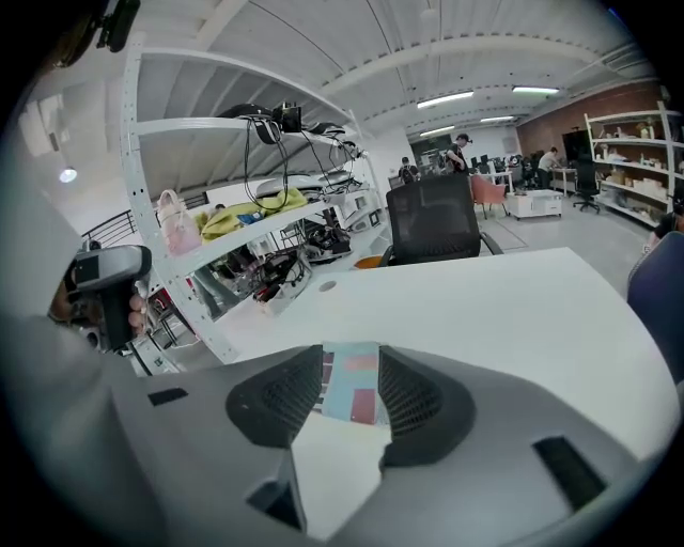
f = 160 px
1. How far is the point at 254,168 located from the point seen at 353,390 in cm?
131.7 cm
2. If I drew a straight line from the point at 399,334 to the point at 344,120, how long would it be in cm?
207.9 cm
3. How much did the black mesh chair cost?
I can't tell from the photo.
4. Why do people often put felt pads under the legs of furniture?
The pads help keep the legs from scratching the floor and make the furniture quieter to move.
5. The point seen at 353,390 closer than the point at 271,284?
yep
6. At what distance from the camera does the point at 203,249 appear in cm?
34.9 cm
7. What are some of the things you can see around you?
Shelves, a white table, office chairs, cables, people and ceiling lights.
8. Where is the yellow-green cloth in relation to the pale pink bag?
The yellow-green cloth is next to the pale pink bag on a shelf.
